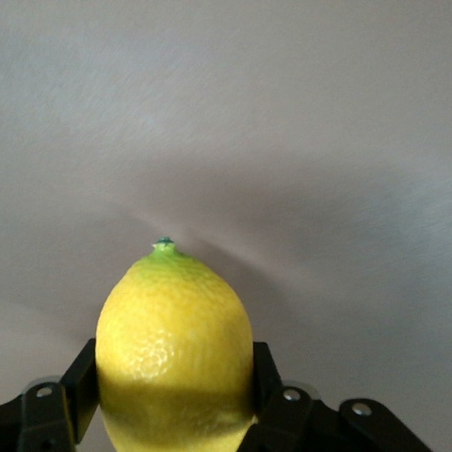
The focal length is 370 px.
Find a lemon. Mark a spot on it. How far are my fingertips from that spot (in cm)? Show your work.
Where the fingertips would meet: pixel (177, 368), depth: about 16.4 cm
Lemon: pixel (173, 348), depth: about 11.5 cm
Forward = object depth - fingertip depth = 11.5 - 16.4 = -4.9 cm
Right of the fingertips: about 0.2 cm
Down from the fingertips: about -2.5 cm
Distance = sqrt(forward^2 + right^2 + down^2) = sqrt((-4.9)^2 + 0.2^2 + (-2.5)^2) = 5.5 cm
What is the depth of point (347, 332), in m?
0.194
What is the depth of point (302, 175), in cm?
17.9
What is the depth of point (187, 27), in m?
0.167
